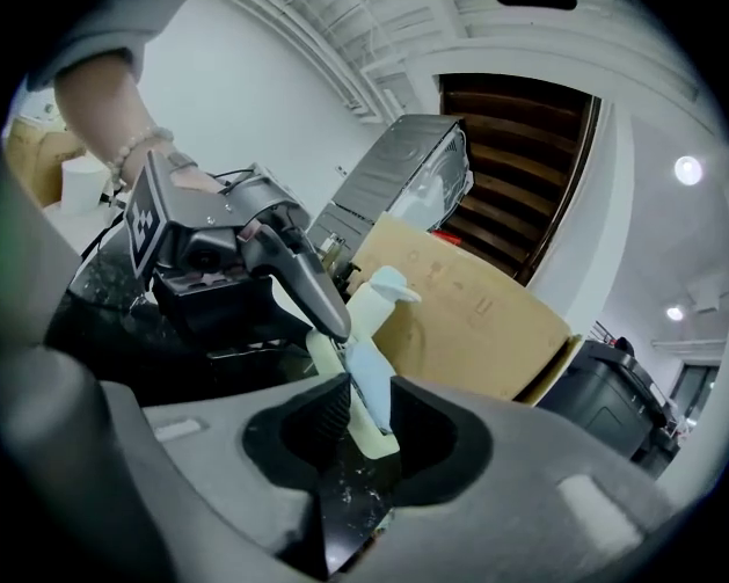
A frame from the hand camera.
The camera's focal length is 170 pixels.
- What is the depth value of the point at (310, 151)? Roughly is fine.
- 202 cm
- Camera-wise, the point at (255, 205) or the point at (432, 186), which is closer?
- The point at (255, 205)
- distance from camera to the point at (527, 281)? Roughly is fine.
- 180 cm
